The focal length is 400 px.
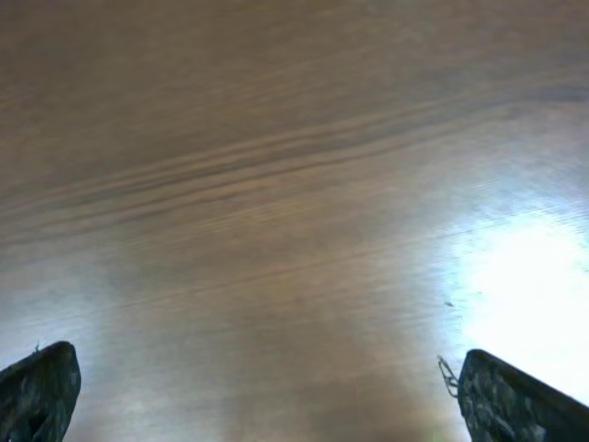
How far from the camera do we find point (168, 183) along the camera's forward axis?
286 mm

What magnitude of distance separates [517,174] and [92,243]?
12.44 inches

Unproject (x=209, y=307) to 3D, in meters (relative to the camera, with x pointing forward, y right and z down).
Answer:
(0.319, -0.069, 0.070)

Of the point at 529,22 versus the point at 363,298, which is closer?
the point at 529,22

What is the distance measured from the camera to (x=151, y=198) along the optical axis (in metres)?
0.290

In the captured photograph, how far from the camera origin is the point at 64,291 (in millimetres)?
317

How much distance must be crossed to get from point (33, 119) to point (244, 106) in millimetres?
152

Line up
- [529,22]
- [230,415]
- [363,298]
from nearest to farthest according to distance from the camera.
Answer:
[529,22]
[363,298]
[230,415]

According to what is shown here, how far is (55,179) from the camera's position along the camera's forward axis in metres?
0.286

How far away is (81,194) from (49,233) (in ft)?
0.147

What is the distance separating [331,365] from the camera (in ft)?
1.101

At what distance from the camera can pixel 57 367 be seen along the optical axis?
3.25 inches

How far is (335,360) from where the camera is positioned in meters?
0.334

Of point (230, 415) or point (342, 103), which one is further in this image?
point (230, 415)

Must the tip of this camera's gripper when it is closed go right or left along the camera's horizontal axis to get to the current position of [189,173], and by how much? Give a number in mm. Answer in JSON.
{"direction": "left", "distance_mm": 70}

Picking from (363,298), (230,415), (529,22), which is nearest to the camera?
(529,22)

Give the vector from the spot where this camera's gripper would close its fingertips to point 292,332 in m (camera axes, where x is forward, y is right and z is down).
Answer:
(0.231, 0.004, 0.056)

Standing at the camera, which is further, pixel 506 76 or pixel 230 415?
pixel 230 415

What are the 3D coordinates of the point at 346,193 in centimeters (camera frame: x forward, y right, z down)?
(28.7, 3.7, -2.0)

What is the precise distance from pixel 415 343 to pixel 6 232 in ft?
1.110

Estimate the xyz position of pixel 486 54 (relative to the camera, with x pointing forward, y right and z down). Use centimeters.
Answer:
(25.7, 12.1, -10.5)

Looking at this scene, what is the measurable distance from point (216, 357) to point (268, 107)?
210 millimetres

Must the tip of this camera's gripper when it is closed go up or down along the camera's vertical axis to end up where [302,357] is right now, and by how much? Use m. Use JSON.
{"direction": "down", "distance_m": 0.080}

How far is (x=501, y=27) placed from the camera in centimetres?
25.2

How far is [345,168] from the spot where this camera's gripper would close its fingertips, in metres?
0.204

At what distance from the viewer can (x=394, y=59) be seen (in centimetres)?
25.9

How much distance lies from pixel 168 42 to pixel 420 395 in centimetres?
33.9
